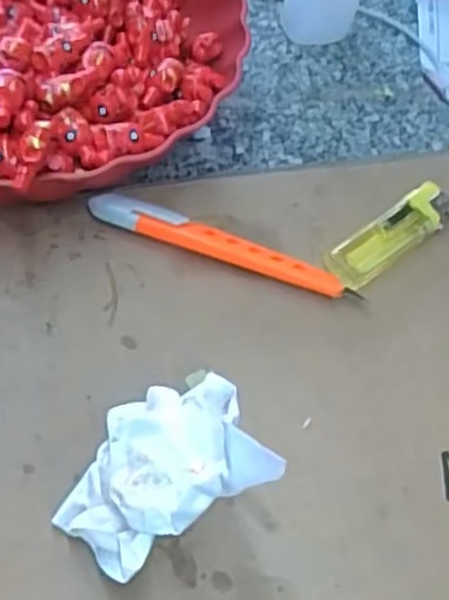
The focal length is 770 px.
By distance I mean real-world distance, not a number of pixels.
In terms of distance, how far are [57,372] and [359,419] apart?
0.128m

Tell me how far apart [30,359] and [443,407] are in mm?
178

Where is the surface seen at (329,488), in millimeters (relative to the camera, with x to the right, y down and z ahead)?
(41, 72, 325)

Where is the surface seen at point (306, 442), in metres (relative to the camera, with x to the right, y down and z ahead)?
(0.033, 0.056, 0.332)

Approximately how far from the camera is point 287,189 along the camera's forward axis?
0.396m

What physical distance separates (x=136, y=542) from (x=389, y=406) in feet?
0.420

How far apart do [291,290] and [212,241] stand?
0.140 ft

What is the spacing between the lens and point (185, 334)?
0.342 m

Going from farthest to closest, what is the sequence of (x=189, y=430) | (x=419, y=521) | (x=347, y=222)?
(x=347, y=222) → (x=419, y=521) → (x=189, y=430)

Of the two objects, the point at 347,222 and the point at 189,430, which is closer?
the point at 189,430

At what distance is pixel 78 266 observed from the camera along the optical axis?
349mm

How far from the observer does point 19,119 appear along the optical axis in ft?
1.065

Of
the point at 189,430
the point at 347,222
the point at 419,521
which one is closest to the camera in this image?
the point at 189,430

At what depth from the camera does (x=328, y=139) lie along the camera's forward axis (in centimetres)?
43.1

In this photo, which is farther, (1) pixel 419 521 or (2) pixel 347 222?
(2) pixel 347 222

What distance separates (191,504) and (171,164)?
0.188 metres

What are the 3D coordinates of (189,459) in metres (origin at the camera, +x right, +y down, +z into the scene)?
(-0.013, 0.054, 0.281)

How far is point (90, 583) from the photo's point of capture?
11.34 inches

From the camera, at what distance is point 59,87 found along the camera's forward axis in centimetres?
34.0

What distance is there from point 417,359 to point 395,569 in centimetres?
9.0

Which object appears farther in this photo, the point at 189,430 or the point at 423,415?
the point at 423,415

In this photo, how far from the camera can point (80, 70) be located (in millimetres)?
356

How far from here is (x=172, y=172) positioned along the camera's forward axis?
39.8 centimetres
